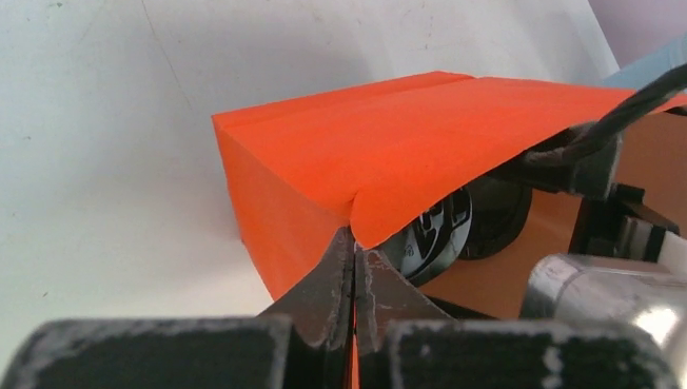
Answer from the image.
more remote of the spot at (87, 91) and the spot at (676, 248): the spot at (87, 91)
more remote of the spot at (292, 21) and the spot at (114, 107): the spot at (292, 21)
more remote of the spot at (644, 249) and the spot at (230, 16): the spot at (230, 16)
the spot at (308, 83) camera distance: 0.45 m
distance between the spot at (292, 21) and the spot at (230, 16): 0.06 m
